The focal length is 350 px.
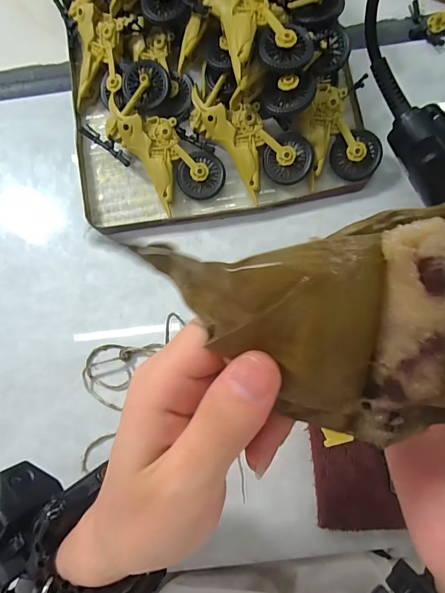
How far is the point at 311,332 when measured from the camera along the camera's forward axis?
0.102 metres

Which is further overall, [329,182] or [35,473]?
[329,182]

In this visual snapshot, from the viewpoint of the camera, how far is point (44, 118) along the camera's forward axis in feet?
1.057

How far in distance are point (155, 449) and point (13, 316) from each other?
23.1 cm

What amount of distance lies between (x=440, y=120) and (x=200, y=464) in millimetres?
261

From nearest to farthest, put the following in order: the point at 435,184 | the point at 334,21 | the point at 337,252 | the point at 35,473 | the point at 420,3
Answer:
the point at 337,252
the point at 35,473
the point at 435,184
the point at 334,21
the point at 420,3

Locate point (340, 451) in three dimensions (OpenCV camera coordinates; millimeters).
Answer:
(86, 113, 256)

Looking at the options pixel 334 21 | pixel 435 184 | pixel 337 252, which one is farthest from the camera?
pixel 334 21

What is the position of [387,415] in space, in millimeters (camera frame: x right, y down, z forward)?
(56, 40, 120)

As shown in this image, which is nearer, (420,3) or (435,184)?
(435,184)

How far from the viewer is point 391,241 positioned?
9.5 cm

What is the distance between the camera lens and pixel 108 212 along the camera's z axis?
0.297m

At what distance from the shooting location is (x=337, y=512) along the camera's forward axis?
0.820 feet

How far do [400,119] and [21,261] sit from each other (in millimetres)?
313

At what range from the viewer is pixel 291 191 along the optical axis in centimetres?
29.6

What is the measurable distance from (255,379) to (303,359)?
16 millimetres

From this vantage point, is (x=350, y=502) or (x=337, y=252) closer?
(x=337, y=252)

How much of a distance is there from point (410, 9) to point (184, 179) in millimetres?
255

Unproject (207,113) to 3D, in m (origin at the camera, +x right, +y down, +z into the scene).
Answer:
(-0.012, -0.144, 0.277)

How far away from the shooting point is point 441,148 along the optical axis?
0.759 ft

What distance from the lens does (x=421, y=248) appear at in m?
0.094

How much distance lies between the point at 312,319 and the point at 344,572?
26.0 cm

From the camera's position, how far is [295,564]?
0.862 ft
